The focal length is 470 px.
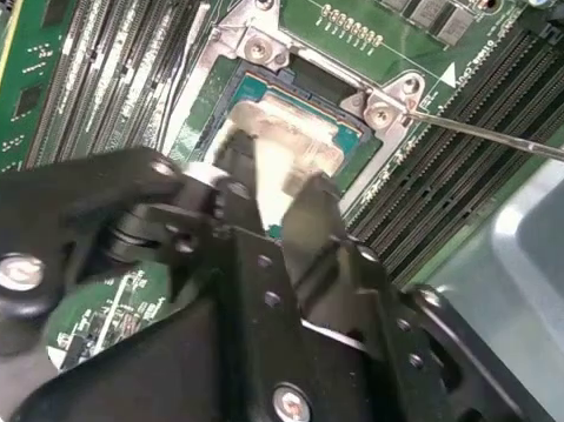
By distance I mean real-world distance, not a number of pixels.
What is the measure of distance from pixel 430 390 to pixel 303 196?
79 mm

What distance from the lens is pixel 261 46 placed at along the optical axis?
0.142m

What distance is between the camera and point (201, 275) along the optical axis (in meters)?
0.094

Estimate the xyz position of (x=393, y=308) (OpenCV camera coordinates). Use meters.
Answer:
(0.024, 0.021, 0.102)

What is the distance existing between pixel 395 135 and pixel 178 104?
0.076 metres

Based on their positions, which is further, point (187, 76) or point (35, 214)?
point (187, 76)

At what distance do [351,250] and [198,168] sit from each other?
4.5 centimetres

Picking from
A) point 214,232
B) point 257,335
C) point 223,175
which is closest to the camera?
point 257,335

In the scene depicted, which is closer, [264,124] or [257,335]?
[257,335]

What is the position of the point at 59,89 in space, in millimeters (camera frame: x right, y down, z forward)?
(-73, -40, 148)

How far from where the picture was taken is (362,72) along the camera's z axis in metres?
0.154

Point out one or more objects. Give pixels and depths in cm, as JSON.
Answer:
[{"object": "thin locking lever", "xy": [512, 141], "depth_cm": 11.9}, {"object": "cpu", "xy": [283, 129], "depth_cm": 15.6}, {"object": "socket bracket", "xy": [258, 40], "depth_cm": 14.1}]

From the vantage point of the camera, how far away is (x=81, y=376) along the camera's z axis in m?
0.058

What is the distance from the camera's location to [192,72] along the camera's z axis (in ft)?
0.490

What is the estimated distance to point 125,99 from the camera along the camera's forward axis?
0.500ft

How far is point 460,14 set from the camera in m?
0.141

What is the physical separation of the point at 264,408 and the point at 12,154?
12.8cm

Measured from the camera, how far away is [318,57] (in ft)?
0.482
